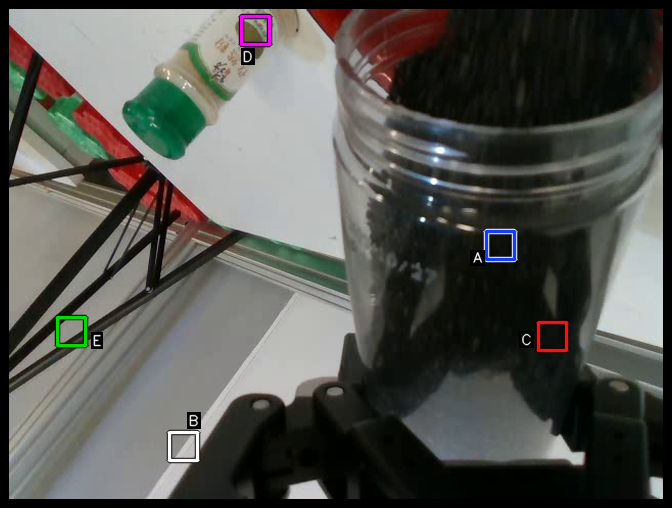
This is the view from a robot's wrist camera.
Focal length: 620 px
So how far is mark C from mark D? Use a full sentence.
The segment joining mark C and mark D has a length of 24.4 centimetres.
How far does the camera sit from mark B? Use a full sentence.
From where the picture was taken, mark B is about 88.1 centimetres away.
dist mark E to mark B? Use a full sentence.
The Euclidean distance from mark E to mark B measures 39.9 centimetres.
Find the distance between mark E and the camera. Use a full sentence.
Mark E has a depth from the camera of 114.4 centimetres.
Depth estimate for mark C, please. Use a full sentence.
Relative to the camera, mark C sits at a depth of 13.2 centimetres.
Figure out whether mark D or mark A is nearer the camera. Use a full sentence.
Comparing mark A with mark D, the nearer to the camera is mark A.
